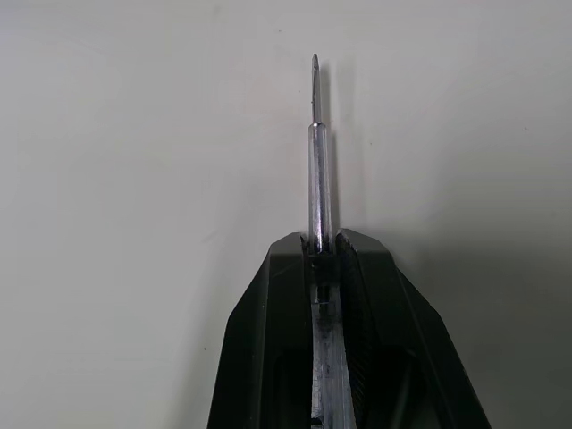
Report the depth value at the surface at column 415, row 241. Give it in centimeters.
It's 10.0 centimeters away.
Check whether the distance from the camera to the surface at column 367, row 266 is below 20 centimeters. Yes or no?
yes
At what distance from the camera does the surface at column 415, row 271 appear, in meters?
Estimated at 0.098 meters.
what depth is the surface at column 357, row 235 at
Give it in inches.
Roughly 3.7 inches.
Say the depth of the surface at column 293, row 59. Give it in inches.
Its depth is about 4.6 inches.
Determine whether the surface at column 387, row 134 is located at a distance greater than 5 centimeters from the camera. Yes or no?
yes
